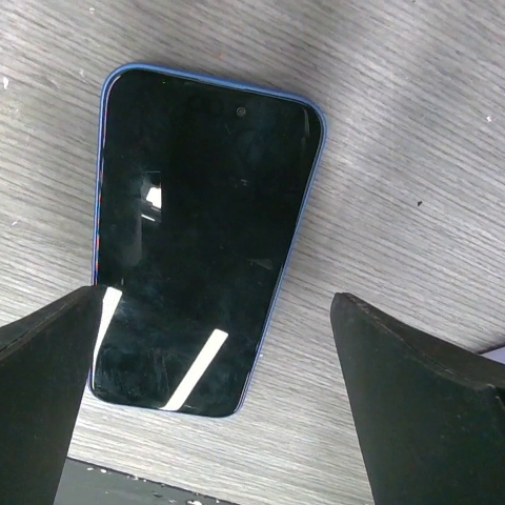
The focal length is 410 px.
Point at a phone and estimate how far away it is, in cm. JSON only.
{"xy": [209, 158], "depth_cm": 13.4}
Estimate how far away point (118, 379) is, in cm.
18.1
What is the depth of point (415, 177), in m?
0.147
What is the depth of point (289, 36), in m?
0.125
